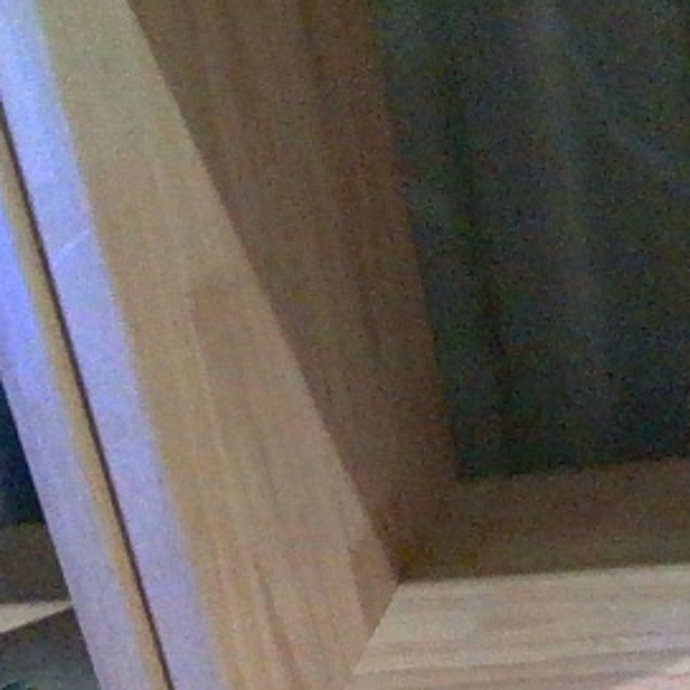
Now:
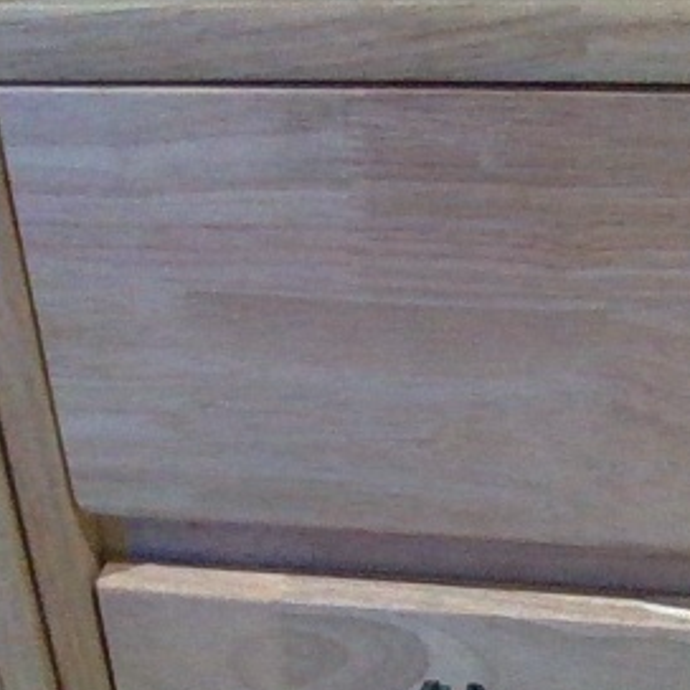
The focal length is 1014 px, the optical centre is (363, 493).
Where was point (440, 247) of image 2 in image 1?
out of view
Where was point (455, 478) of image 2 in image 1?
out of view
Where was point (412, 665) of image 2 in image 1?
out of view
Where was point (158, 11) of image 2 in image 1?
out of view
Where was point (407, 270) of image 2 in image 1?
out of view
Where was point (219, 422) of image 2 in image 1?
out of view
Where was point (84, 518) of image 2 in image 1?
out of view
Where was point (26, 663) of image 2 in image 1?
out of view
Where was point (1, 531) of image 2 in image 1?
out of view
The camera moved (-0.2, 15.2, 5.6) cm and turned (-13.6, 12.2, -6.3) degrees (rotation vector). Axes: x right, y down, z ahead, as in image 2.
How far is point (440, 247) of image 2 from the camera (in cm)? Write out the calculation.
Match in image 1: out of view, so can't triangulate
Depth by eye: about 28.1 cm
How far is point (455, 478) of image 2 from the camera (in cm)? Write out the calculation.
Match in image 1: out of view, so can't triangulate
Depth by eye: about 32.3 cm
